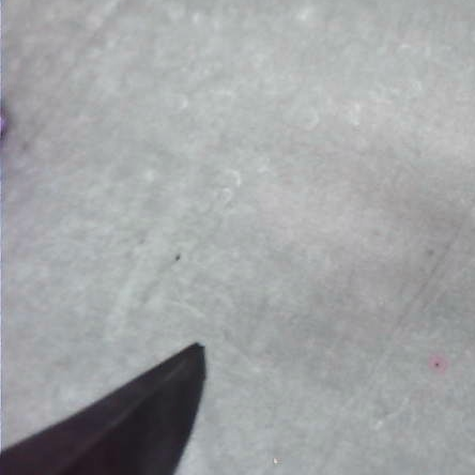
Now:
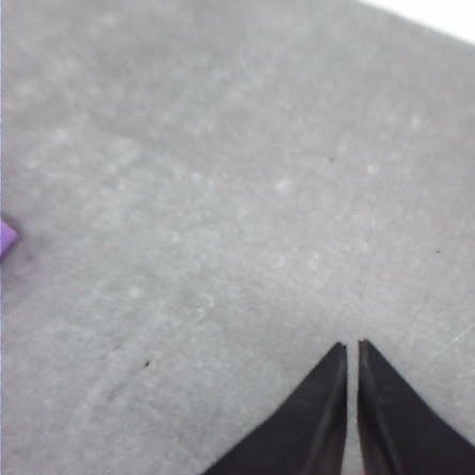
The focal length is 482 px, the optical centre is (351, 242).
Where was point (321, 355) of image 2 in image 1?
[374, 231]
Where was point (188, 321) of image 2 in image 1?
[215, 204]
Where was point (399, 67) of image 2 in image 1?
out of view
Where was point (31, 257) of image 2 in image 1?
[27, 145]
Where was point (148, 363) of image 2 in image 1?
[178, 256]
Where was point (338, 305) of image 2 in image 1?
[390, 167]
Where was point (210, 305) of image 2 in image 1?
[237, 183]
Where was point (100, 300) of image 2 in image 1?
[112, 188]
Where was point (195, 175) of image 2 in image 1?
[195, 17]
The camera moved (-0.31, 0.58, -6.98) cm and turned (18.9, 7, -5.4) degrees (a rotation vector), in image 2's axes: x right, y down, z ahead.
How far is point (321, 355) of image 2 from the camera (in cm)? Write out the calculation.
In image 1: (374, 231)
Lens distortion: small
With the camera's turn undone = (374, 231) rotated by (-18.9, -7, 5.4) degrees = (307, 394)
Disparity in y = 394 - 355 = 39 px
Pixels from centre = 394 - 242 = 152 px
Depth = (focal length * move down - pixels from centre * move ahead) / disparity = (482 * 0.58 - 152 * (-6.98)) / 39 = (279.56 - (-1060.96)) / 39 = 1340.52 / 39 = 34.4 cm
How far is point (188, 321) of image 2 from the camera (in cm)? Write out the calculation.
In image 1: (215, 204)
Lens distortion: small
With the camera's turn undone = (215, 204) rotated by (-18.9, -7, 5.4) degrees = (141, 351)
Disparity in x = 141 - 188 = -47 px
Pixels from centre = 141 - 351 = -210 px
Depth = (focal length * move right - pixels from centre * move ahead) / disparity = (482 * (-0.31) - (-210) * (-6.98)) / (-47) = (-149.42 - 1465.8) / (-47) = -1615.22 / (-47) = 34.4 cm
